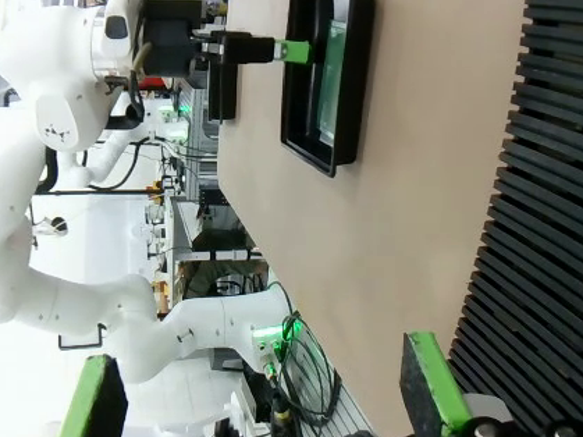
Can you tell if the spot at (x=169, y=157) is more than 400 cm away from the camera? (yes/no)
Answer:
no
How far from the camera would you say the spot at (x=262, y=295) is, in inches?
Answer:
Close to 43.4 in.
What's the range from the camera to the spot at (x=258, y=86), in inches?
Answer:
Approximately 31.3 in.
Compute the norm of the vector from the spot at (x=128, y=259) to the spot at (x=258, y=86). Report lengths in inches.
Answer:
Straight line: 80.7 in.
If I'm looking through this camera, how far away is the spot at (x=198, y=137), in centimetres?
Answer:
About 251.7 cm.
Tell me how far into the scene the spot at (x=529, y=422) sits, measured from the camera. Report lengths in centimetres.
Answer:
About 23.4 cm.
